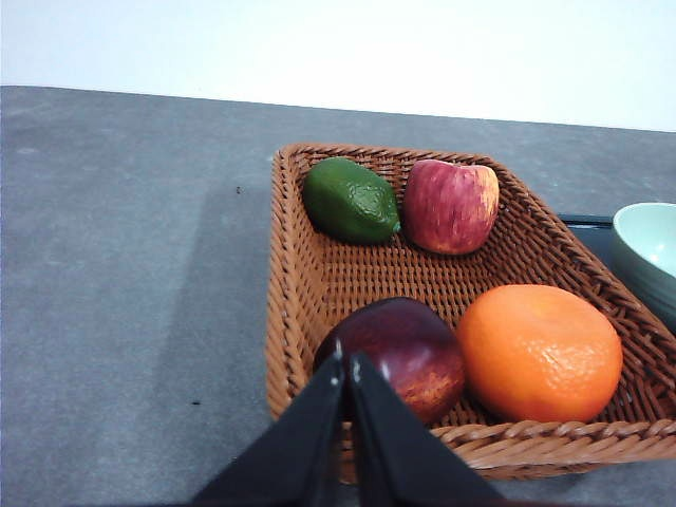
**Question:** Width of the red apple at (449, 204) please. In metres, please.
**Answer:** approximately 0.067 metres

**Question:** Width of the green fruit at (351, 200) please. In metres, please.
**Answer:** approximately 0.081 metres

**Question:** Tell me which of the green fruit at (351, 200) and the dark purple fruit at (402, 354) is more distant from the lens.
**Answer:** the green fruit

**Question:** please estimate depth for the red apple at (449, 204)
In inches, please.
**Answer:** approximately 13.2 inches

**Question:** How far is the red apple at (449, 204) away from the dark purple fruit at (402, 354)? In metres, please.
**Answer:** approximately 0.162 metres

